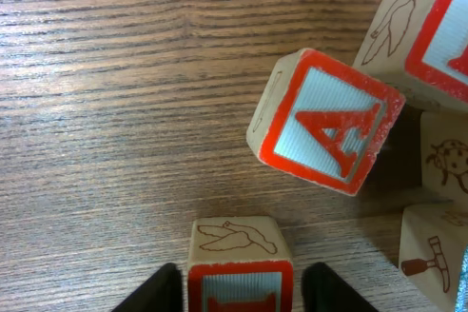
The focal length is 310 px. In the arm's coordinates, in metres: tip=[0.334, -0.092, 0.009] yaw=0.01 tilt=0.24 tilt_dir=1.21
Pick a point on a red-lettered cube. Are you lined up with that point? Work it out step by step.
Red-lettered cube: at (447, 46)
Spot straight below the gripper: (245, 279)
Error right in the picture ≈ 0.048 m
Error up in the picture ≈ 0.068 m
Picture right, in the arm's axes = (cos(yaw), sin(yaw)) = (cos(0.01), sin(0.01)) = (1.000, 0.010)
Picture up, in the arm's axes = (-sin(yaw), cos(yaw)) = (-0.010, 1.000)
Move = error right × picture right + error up × picture up = 0.048 × (1.000, 0.010) + 0.068 × (-0.010, 1.000) = (0.047, 0.068) m
Goal = tip + move = (0.334, -0.092) + (0.047, 0.068) = (0.381, -0.024) m
Length of the move = √(0.047² + 0.068²) = 0.083 m
Lined up (within 0.02 m)? 0.083 ≥ 0.02, so no
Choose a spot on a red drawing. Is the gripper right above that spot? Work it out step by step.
Red drawing: at (453, 158)
Spot straight below the gripper: (245, 279)
Error right in the picture ≈ 0.066 m
Error up in the picture ≈ 0.036 m
Picture right, in the arm's axes = (cos(yaw), sin(yaw)) = (cos(0.01), sin(0.01)) = (1.000, 0.010)
Picture up, in the arm's axes = (-sin(yaw), cos(yaw)) = (-0.010, 1.000)
Move = error right × picture right + error up × picture up = 0.066 × (1.000, 0.010) + 0.036 × (-0.010, 1.000) = (0.066, 0.037) m
Goal = tip + move = (0.334, -0.092) + (0.066, 0.037) = (0.400, -0.055) m
Length of the move = √(0.066² + 0.037²) = 0.076 m
Lined up (within 0.02 m)? 0.076 ≥ 0.02, so no
